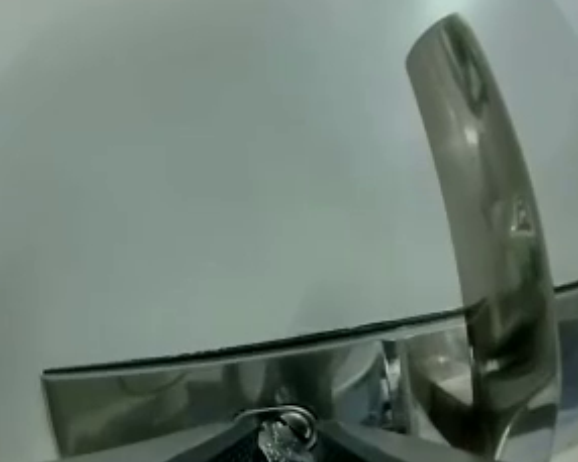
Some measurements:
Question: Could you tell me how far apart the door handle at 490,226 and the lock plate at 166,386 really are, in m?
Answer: 0.13 m

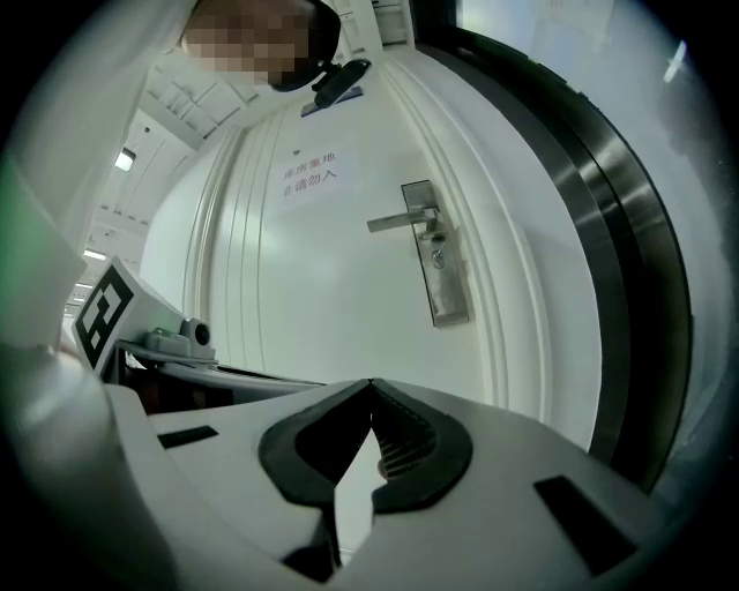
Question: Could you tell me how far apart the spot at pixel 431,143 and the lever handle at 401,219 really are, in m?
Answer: 0.26 m

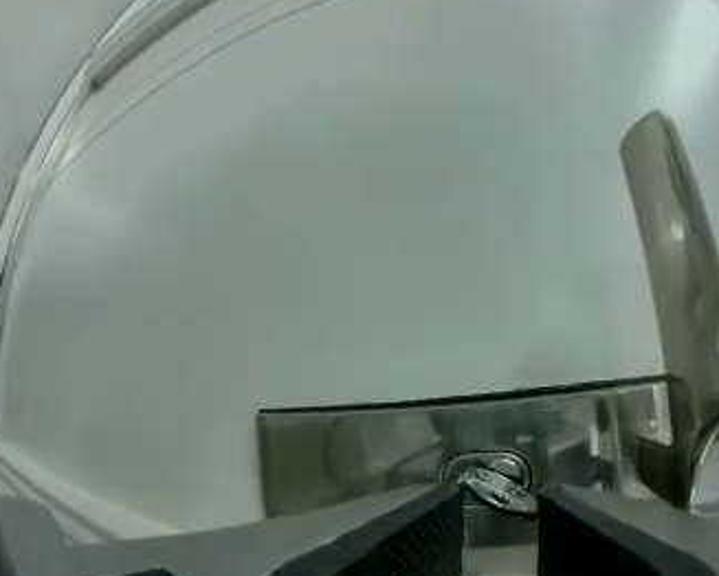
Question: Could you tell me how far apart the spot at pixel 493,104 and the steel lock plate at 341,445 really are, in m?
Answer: 0.22 m

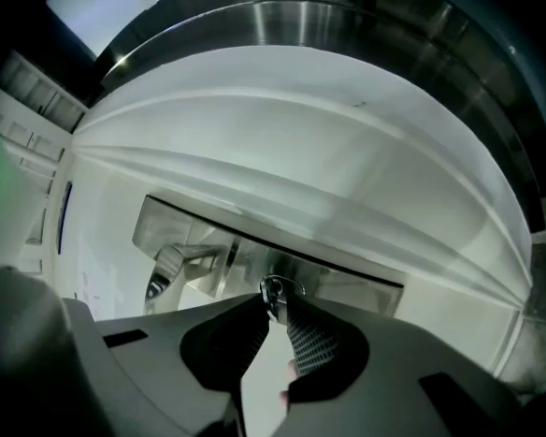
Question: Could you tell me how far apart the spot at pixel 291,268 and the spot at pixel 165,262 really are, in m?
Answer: 0.09 m

